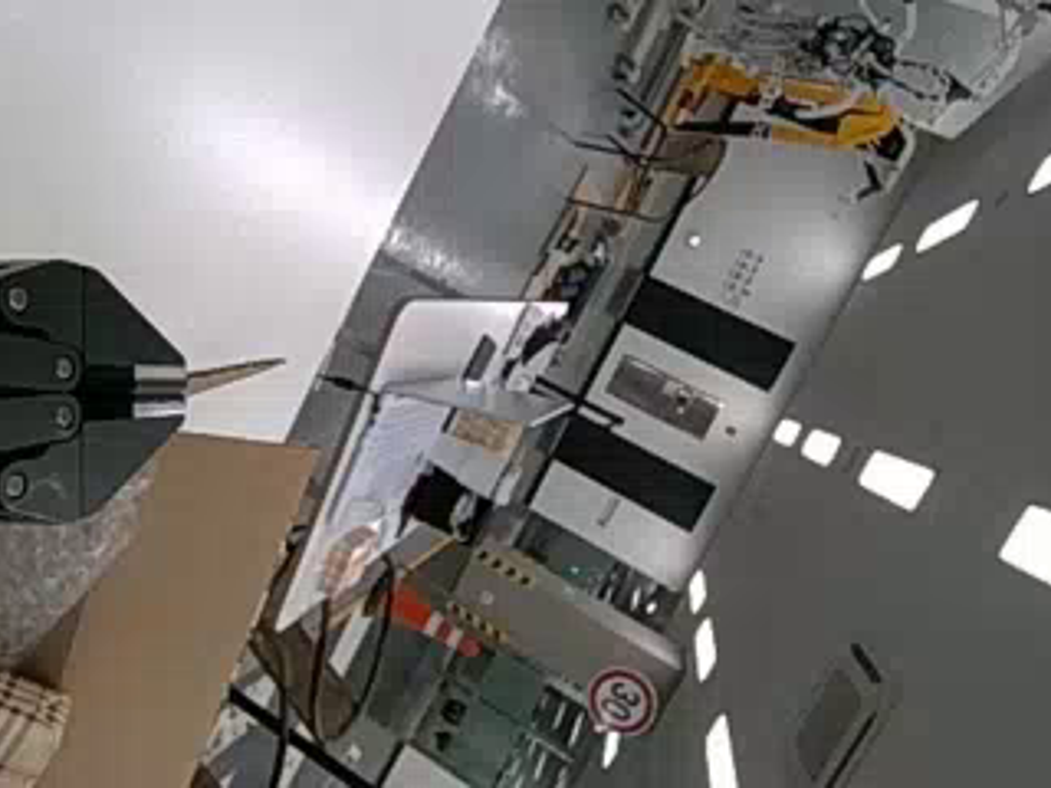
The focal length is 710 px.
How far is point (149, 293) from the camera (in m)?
0.397
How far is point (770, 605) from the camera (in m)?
6.086
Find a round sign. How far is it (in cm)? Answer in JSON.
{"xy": [622, 697], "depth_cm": 471.0}
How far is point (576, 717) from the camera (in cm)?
1146.7
